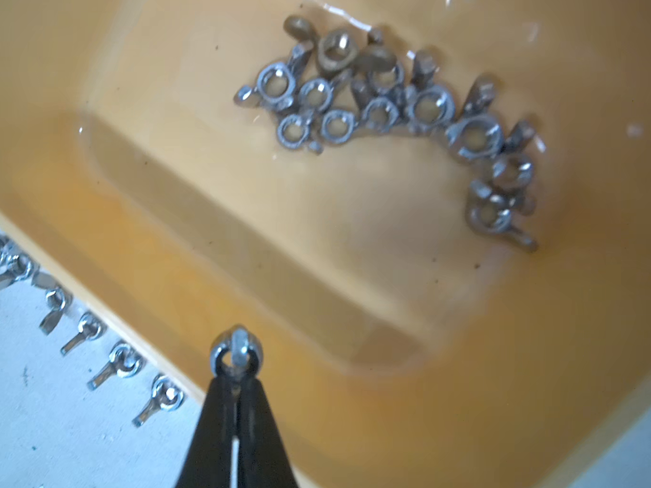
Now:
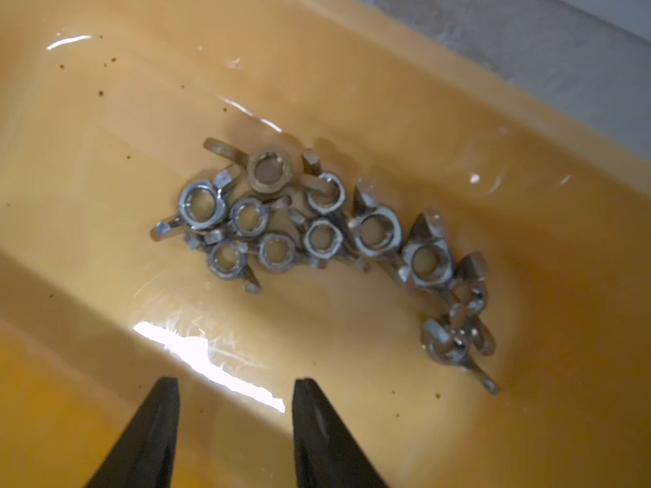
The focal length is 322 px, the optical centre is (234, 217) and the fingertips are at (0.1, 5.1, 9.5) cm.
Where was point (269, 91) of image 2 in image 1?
out of view
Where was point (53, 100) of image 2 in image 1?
[161, 1]
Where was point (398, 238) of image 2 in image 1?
[451, 113]
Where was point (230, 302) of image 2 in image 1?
[293, 171]
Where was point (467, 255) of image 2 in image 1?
[515, 127]
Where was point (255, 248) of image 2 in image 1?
[318, 123]
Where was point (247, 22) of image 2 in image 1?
out of view
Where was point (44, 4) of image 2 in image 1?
out of view
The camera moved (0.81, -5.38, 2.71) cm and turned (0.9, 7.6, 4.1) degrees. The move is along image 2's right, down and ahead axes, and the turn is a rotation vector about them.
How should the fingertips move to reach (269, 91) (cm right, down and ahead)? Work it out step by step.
In image 1: out of view, so can't triangulate
Estimated depth: about 12.3 cm
Right of the camera: about 1.3 cm
Down from the camera: about -4.5 cm
From the fingertips = (right, down, depth) - fingertips = (1.3, -4.5, 12.3) - (0.1, 5.1, 9.5) = (1.2, -9.6, 2.8) cm
Is that point where the fingertips would close? no
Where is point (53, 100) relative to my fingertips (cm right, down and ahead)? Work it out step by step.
In image 1: (161, 1)
Lens distortion: small, but non-square pixels can throw off triangulation
Estimated depth: about 14.0 cm
Right of the camera: about -7.9 cm
Down from the camera: about -4.8 cm
From the fingertips = (right, down, depth) - fingertips = (-7.9, -4.8, 14.0) - (0.1, 5.1, 9.5) = (-8.0, -9.9, 4.5) cm
Is that point where the fingertips would close? no
